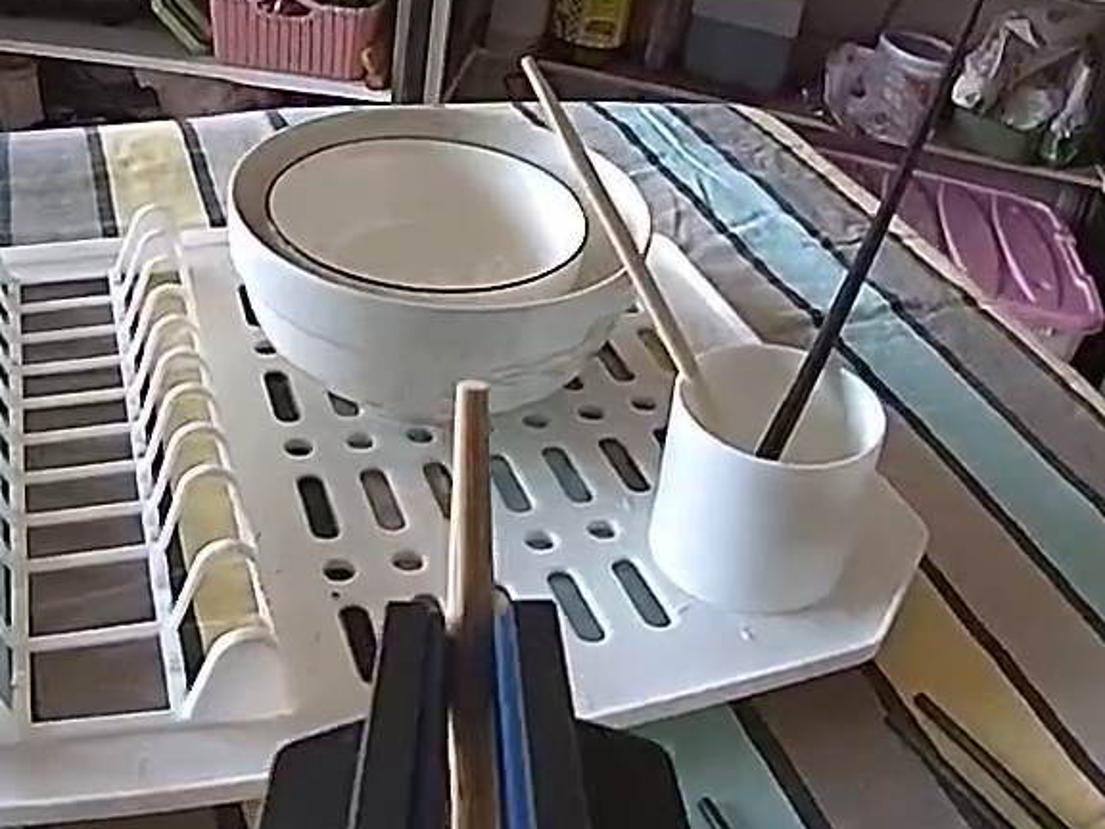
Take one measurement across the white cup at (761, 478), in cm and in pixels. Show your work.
True size ≈ 6.6 cm
Edge pixels: (663, 458), (870, 502)
Size in the image = √((870 − 663)² + (502 − 458)²) = 212 px
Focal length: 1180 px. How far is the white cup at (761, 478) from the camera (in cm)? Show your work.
Distance from the camera = focal length × true size ÷ size in the image = 1180 × 6.6 ÷ 212 = 36.7 cm
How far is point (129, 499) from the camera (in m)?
0.38
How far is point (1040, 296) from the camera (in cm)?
142.3
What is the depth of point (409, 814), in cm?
8.6
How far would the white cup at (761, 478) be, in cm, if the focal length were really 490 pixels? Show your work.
Distance from the camera = focal length × true size ÷ size in the image = 490 × 6.6 ÷ 212 = 15.3 cm
